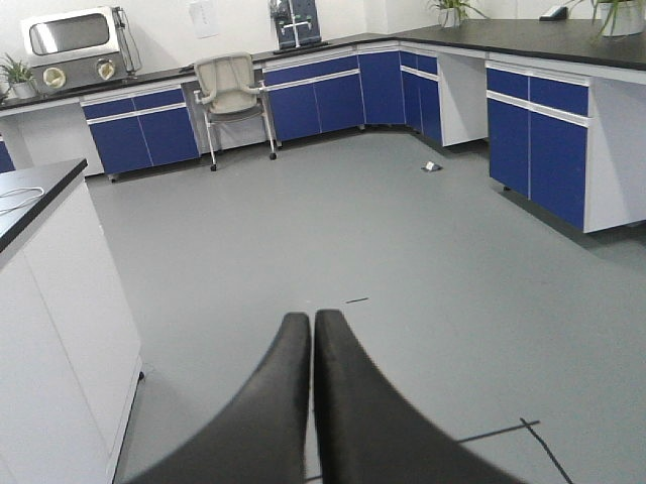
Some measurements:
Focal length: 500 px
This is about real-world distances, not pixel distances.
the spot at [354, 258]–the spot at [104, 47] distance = 2899 mm
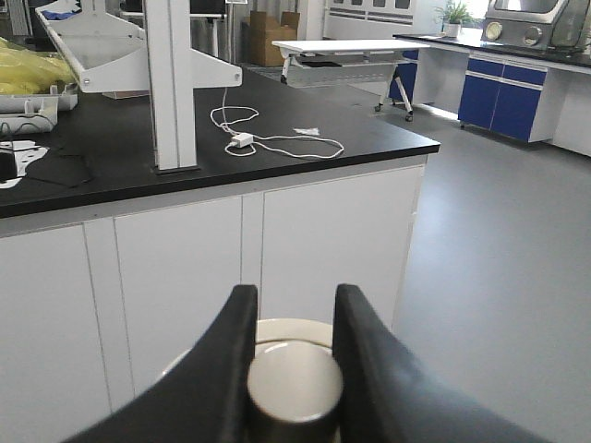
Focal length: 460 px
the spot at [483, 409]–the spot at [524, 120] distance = 4299 mm
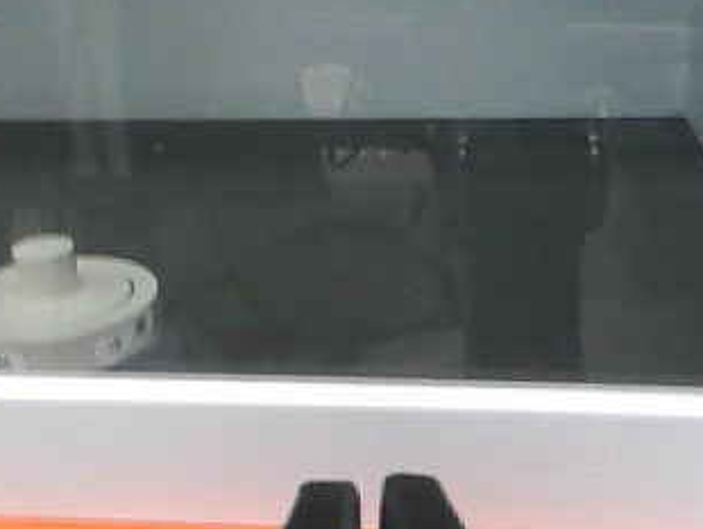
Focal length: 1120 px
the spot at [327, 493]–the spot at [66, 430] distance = 187 mm
